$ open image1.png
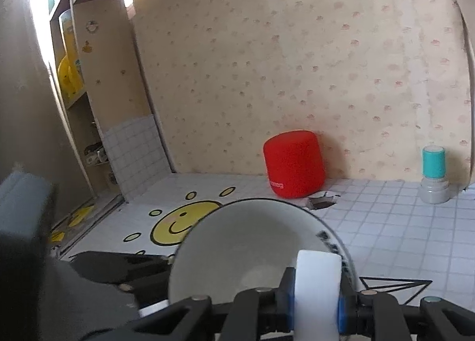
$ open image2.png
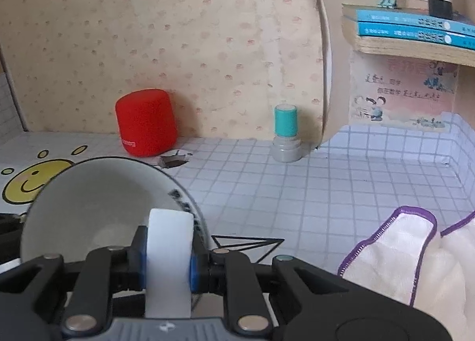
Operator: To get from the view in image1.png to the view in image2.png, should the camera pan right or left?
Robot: Right.
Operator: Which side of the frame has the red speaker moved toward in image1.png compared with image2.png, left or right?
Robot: Right.
